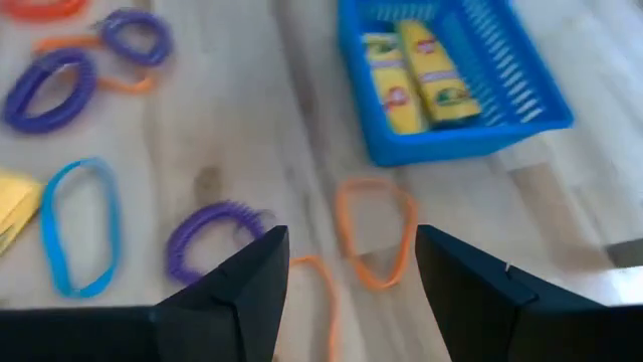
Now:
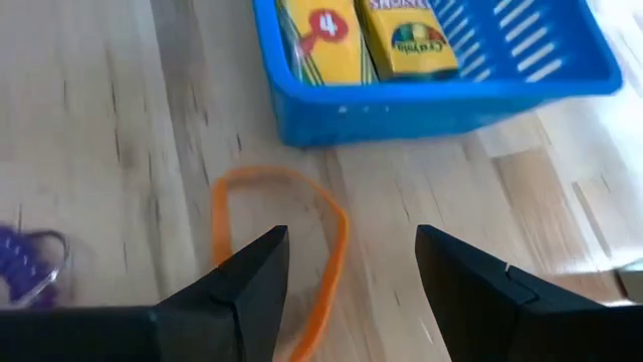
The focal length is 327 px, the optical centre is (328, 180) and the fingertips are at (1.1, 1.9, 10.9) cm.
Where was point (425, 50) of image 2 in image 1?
[457, 105]
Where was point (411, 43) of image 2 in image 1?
[448, 101]
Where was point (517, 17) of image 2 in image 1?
[513, 83]
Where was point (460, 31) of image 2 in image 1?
[479, 90]
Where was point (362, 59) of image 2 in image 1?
[418, 113]
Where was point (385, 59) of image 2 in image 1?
[432, 112]
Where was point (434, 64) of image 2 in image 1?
[463, 113]
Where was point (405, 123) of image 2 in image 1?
[447, 150]
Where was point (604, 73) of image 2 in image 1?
[561, 117]
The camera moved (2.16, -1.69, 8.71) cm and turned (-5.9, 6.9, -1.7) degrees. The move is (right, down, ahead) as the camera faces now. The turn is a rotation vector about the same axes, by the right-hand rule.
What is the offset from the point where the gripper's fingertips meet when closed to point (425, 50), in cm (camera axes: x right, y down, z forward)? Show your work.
In image 1: (457, 105)
Lens distortion: small
With the camera's turn undone = (457, 105) rotated by (5.9, -6.9, 1.7) degrees = (419, 76)
Shift in y = 76 − 50 = 26 px
Pixels from centre = 76 − 180 = -104 px
Depth = (focal length × move down − pixels from centre × move ahead) / shift = (327 × (-1.69) − (-104) × 8.71) / 26 = (-552.63 − (-905.84)) / 26 = 353.21 / 26 = 13.6 cm
Right of the camera = (x − centre x) × depth / focal length = (425 − 328) × 13.6 / 327 = 4.0 cm
Down from the camera = (y − centre y) × depth / focal length = (50 − 180) × 13.6 / 327 = -5.4 cm
From the fingertips = (right, down, depth) − fingertips = (4.0, -5.4, 13.6) − (1.1, 1.9, 10.9) = (2.9, -7.3, 2.7) cm
Between the fingers? no
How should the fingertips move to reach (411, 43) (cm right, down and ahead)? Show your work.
In image 1: (448, 101)
Lens distortion: small
With the camera's turn undone = (448, 101) rotated by (5.9, -6.9, 1.7) degrees = (411, 71)
Shift in y = 71 − 43 = 28 px
Pixels from centre = 71 − 180 = -109 px
Depth = (focal length × move down − pixels from centre × move ahead) / shift = (327 × (-1.69) − (-109) × 8.71) / 28 = (-552.63 − (-949.39)) / 28 = 396.76 / 28 = 14.2 cm
Right of the camera = (x − centre x) × depth / focal length = (411 − 328) × 14.2 / 327 = 3.6 cm
Down from the camera = (y − centre y) × depth / focal length = (43 − 180) × 14.2 / 327 = -5.9 cm
From the fingertips = (right, down, depth) − fingertips = (3.6, -5.9, 14.2) − (1.1, 1.9, 10.9) = (2.5, -7.8, 3.3) cm
Between the fingers? no
